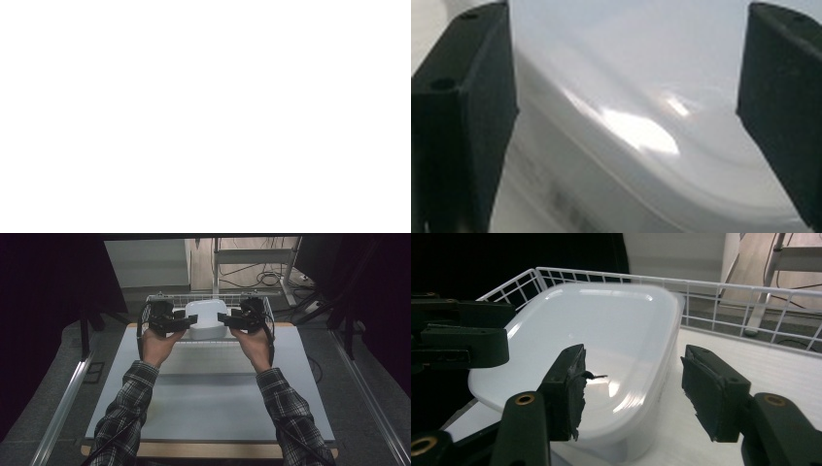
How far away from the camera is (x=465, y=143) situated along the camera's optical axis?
83 mm

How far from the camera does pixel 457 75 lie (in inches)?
3.36

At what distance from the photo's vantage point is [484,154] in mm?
93

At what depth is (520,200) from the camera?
1.185ft

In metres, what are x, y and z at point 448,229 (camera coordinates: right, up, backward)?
(-0.029, -0.019, -0.090)

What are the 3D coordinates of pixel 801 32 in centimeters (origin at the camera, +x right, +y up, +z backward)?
(3.5, 1.6, -10.0)

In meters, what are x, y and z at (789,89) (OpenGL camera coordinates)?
(0.033, 0.005, -0.100)

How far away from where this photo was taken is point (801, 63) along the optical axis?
0.313 feet

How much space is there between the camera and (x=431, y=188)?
0.284 ft

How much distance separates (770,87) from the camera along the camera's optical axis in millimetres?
111

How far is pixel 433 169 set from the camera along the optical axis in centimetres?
8.5

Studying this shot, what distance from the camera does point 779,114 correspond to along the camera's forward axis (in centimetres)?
10.5
